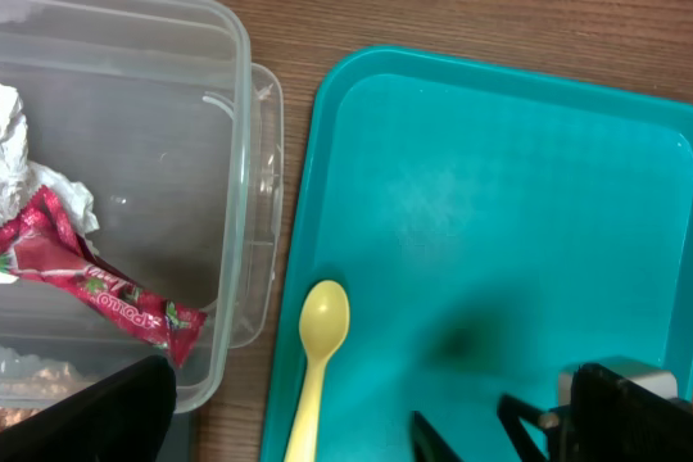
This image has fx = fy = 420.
[INFO] lateral correction for the red wrapper at (91,279): Left: 0.15 meters.
[INFO] forward TCP travel left to the red wrapper at (91,279): 0.11 meters.
